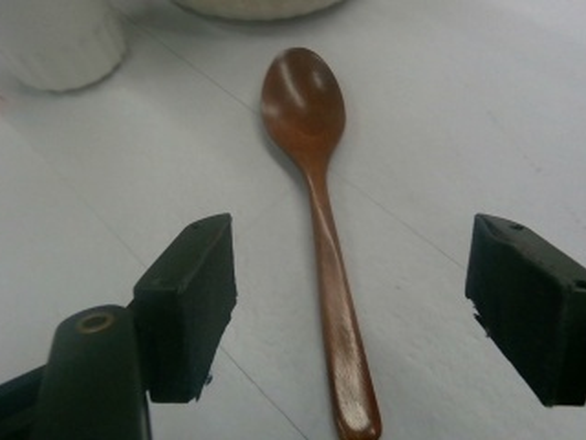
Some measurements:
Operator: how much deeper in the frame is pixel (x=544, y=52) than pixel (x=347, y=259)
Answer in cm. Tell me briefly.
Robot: The additional distance from the camera to pixel (x=544, y=52), beyond pixel (x=347, y=259), is 5.6 cm.
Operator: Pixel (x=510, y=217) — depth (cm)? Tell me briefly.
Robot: Pixel (x=510, y=217) sits 18.0 cm from the camera.
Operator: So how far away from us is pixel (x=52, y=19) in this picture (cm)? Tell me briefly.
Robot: Pixel (x=52, y=19) is at a depth of 18.6 cm.
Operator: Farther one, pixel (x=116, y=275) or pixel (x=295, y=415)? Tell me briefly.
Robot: Of the two, pixel (x=116, y=275) and pixel (x=295, y=415), the farther is pixel (x=116, y=275).
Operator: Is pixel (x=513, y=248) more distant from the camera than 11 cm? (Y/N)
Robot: N
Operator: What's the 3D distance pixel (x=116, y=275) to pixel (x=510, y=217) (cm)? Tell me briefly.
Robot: Pixel (x=510, y=217) lies at a distance from pixel (x=116, y=275) of about 17.8 cm.
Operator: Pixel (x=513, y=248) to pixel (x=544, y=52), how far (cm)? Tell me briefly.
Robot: The direct distance between pixel (x=513, y=248) and pixel (x=544, y=52) works out to 21.2 cm.
